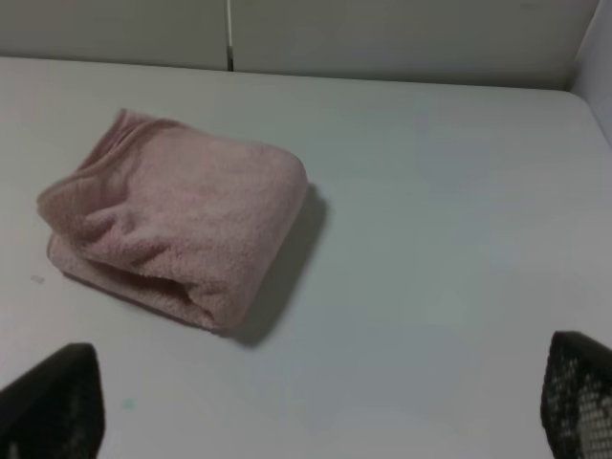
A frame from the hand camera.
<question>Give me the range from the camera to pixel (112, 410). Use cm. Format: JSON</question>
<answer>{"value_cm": 37.9}</answer>
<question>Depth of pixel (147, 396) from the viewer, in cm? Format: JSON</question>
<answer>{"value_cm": 38.6}</answer>
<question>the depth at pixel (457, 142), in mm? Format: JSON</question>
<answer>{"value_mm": 595}</answer>
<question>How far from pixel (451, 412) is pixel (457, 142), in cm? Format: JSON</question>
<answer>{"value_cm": 29.8}</answer>
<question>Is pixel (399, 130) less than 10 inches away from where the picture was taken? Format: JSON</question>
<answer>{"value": false}</answer>
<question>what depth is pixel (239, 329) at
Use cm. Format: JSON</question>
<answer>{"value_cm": 42.4}</answer>
